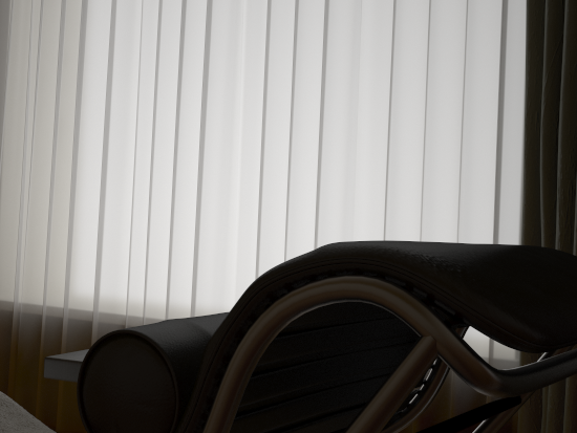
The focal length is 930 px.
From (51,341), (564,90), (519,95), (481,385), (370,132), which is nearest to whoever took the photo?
(481,385)

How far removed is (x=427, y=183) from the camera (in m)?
2.66

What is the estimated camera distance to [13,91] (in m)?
3.52

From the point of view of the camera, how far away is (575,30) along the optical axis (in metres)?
2.23

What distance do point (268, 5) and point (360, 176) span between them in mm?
637

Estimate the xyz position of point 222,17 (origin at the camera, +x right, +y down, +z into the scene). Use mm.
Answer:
(-217, -660, 3049)

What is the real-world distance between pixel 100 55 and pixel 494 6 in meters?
1.44

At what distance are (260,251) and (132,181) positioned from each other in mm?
616

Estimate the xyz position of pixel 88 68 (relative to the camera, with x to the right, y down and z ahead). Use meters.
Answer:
(-0.73, -0.54, 3.33)

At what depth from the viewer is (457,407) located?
2.59m

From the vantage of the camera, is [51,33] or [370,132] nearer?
[370,132]

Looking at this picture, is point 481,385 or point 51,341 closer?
point 481,385

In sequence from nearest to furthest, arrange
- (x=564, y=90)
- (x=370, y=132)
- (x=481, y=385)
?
(x=481, y=385) → (x=564, y=90) → (x=370, y=132)

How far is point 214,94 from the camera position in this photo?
3046 mm

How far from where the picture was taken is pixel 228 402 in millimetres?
822

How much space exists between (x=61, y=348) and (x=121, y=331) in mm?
2526

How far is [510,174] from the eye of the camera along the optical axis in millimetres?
2556

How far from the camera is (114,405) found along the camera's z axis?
89cm

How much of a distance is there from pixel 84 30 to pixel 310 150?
1.04 m

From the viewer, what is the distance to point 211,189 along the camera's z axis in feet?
9.97

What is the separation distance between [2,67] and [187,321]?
2.88m

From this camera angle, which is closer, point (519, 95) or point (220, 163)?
point (519, 95)

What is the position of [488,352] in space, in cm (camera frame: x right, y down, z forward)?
(55, 37, 261)
